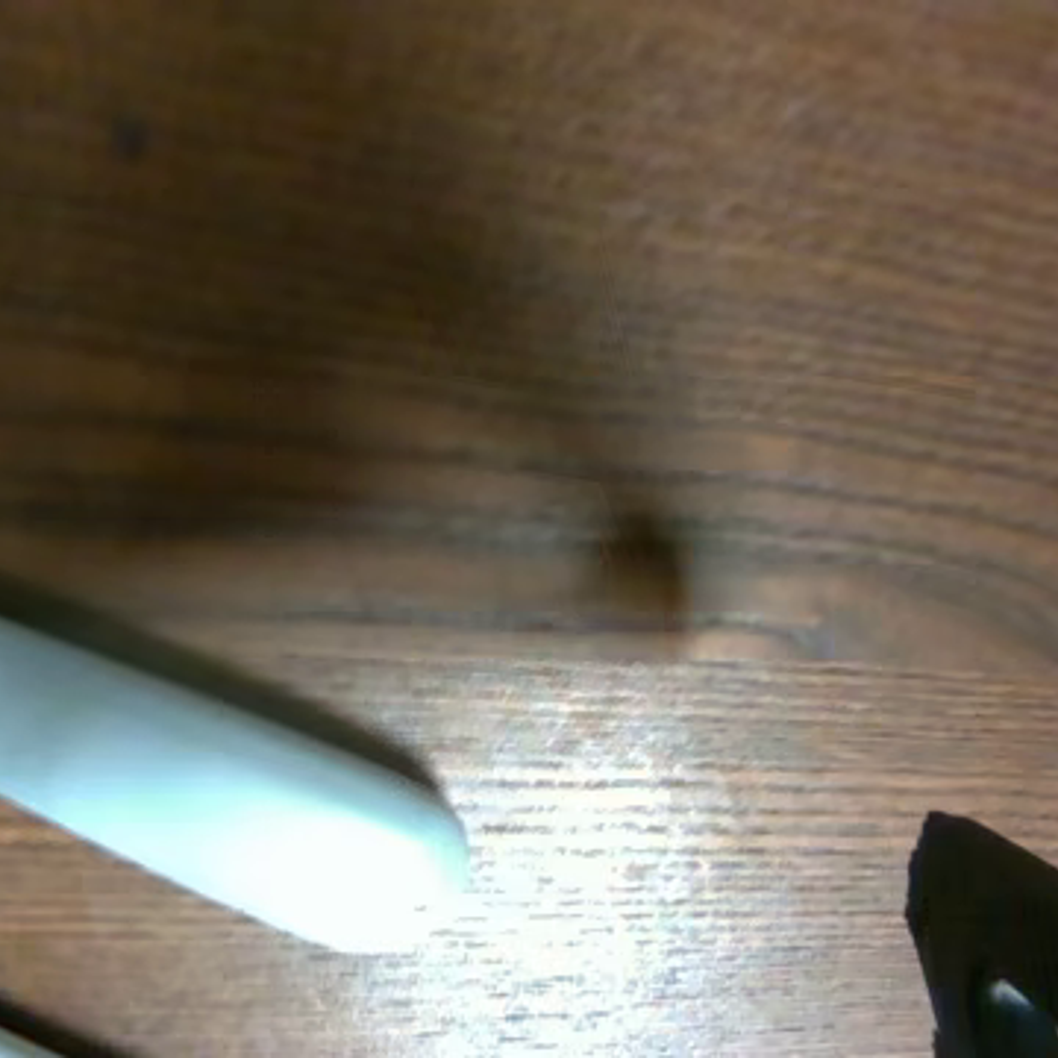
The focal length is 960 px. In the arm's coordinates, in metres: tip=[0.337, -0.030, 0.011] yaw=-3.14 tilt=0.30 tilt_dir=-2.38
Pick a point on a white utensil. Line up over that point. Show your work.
White utensil: pixel (271, 821)
Spot straight below the gripper: (367, 787)
Gap right in the image ~ -0.011 m
Gap up in the image ~ -0.003 m
Image right, in the arm's axes = (cos(yaw), sin(yaw)) = (cos(-3.14), sin(-3.14)) = (-1.000, -0.002)
Image up, in the arm's axes = (-sin(yaw), cos(yaw)) = (0.002, -1.000)
Move = gap right * image right + gap up * image up = -0.011 * (-1.000, -0.002) + (-0.003) * (0.002, -1.000) = (0.011, 0.003) m
Target = tip + move = (0.337, -0.030) + (0.011, 0.003) = (0.348, -0.027) m
Distance to move = sqrt(0.011**2 + 0.003**2) = 0.011 m
Lined up already (within 0.02 m)? 0.011 < 0.02, so yes
